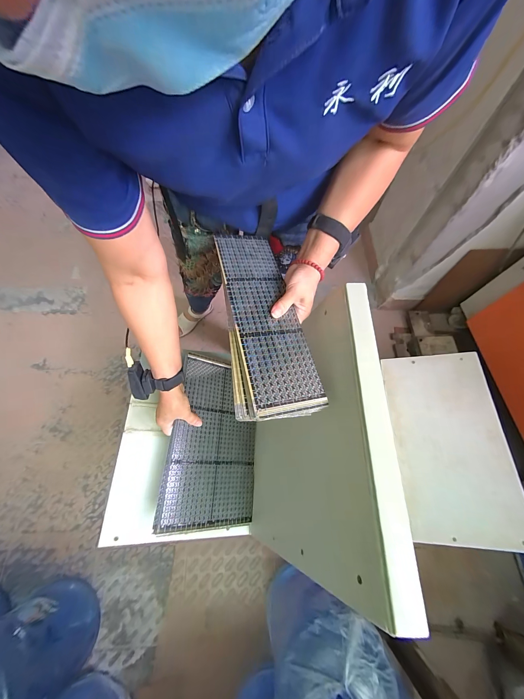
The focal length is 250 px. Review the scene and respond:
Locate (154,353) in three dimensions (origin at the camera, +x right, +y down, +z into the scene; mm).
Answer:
(-181, 7, 426)

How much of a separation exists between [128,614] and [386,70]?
139.3 cm

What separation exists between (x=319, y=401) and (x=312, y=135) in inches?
11.64

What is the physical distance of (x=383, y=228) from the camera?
126.6cm

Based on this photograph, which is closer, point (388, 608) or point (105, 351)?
point (388, 608)

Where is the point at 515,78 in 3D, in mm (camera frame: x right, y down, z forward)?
(662, -709, 662)

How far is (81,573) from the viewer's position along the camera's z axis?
0.885 metres

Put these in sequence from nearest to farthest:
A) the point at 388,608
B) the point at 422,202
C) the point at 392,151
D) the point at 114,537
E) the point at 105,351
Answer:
the point at 388,608 → the point at 392,151 → the point at 114,537 → the point at 422,202 → the point at 105,351

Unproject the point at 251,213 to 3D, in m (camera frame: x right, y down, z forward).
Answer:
(-0.017, -0.225, 0.420)

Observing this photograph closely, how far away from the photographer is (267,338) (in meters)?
0.379

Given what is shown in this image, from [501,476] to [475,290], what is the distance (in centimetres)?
94.9

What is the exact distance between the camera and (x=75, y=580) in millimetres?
875

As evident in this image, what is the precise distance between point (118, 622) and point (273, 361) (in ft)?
3.696

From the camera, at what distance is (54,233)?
4.938ft

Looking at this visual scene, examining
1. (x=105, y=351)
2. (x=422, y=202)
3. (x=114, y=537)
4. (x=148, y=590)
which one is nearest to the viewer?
(x=114, y=537)

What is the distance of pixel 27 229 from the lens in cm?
150.2

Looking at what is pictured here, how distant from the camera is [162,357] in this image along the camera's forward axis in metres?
0.432

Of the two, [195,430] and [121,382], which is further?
[121,382]

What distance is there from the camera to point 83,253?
1.442 m

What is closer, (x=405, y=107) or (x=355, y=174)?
(x=405, y=107)

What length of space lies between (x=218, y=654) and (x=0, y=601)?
29.94 inches

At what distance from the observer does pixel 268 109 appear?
203 millimetres

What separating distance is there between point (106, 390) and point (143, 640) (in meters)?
0.885
